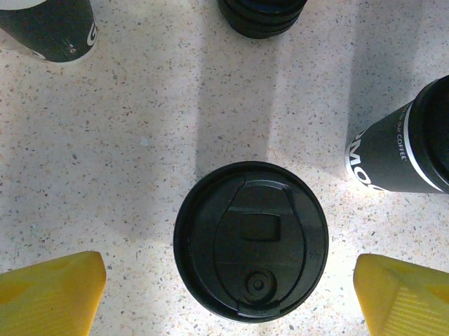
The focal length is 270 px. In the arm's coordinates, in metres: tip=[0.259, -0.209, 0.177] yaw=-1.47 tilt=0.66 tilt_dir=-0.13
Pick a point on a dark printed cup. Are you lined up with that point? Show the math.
Dark printed cup: pixel (392, 150)
Going straight down, the gripper lands at: (213, 251)
Gap right in the picture ≈ 0.137 m
Gap up in the picture ≈ 0.066 m
Picture right, in the arm's axes = (cos(yaw), sin(yaw)) = (cos(-1.47), sin(-1.47)) = (0.101, -0.995)
Picture up, in the arm's axes = (-sin(yaw), cos(yaw)) = (0.995, 0.101)
Move = gap right × picture right + gap up × picture up = 0.137 × (0.101, -0.995) + 0.066 × (0.995, 0.101) = (0.080, -0.130) m
Target = tip + move = (0.259, -0.209) + (0.080, -0.130) = (0.339, -0.339) m
Distance to move = √(0.080² + (-0.130)²) = 0.153 m
Lined up (within 0.02 m)? 0.153 ≥ 0.02, so no
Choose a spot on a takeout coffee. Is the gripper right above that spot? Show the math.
Takeout coffee: pixel (250, 240)
Going straight down, the gripper lands at: (213, 251)
Gap right in the picture ≈ 0.019 m
Gap up in the picture ≈ 0.005 m
Picture right, in the arm's axes = (cos(yaw), sin(yaw)) = (cos(-1.47), sin(-1.47)) = (0.101, -0.995)
Picture up, in the arm's axes = (-sin(yaw), cos(yaw)) = (0.995, 0.101)
Move = gap right × picture right + gap up × picture up = 0.019 × (0.101, -0.995) + 0.005 × (0.995, 0.101) = (0.007, -0.018) m
Target = tip + move = (0.259, -0.209) + (0.007, -0.018) = (0.266, -0.227) m
Distance to move = √(0.007² + (-0.018)²) = 0.019 m
Lined up (within 0.02 m)? 0.019 < 0.02, so yes
